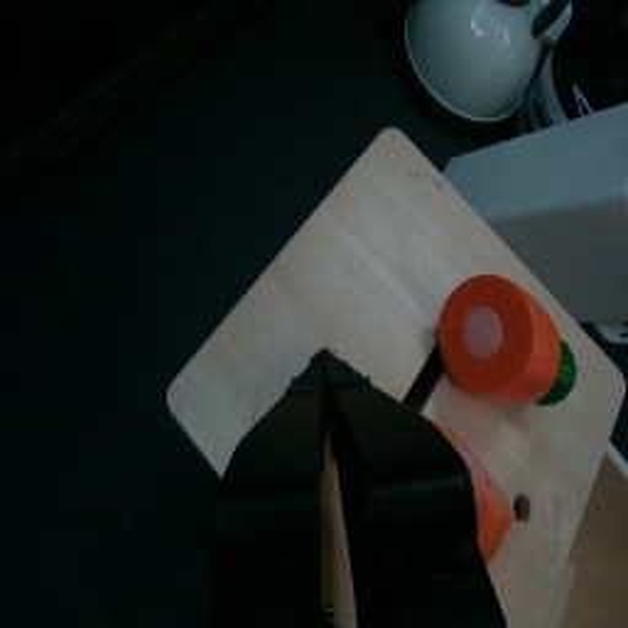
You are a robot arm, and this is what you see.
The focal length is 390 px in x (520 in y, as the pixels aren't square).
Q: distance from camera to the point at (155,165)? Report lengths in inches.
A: 12.8
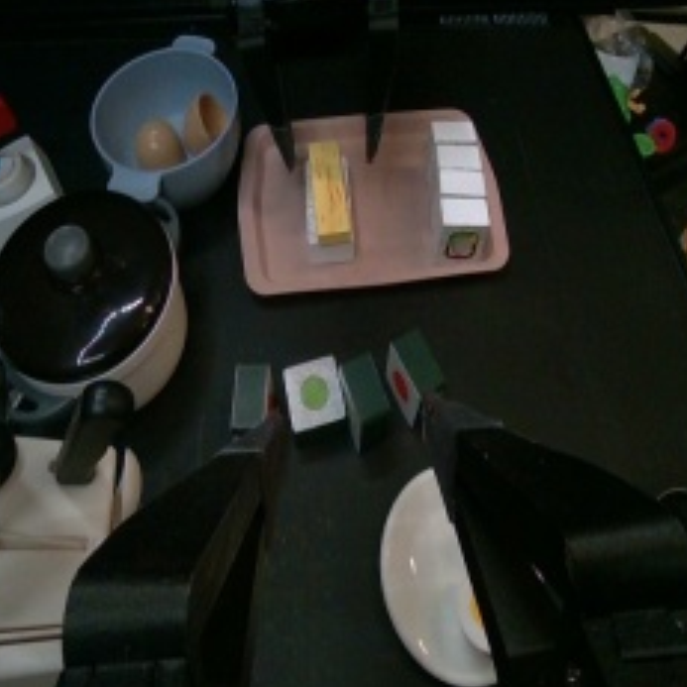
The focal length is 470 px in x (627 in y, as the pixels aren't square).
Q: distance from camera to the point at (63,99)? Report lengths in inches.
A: 20.5
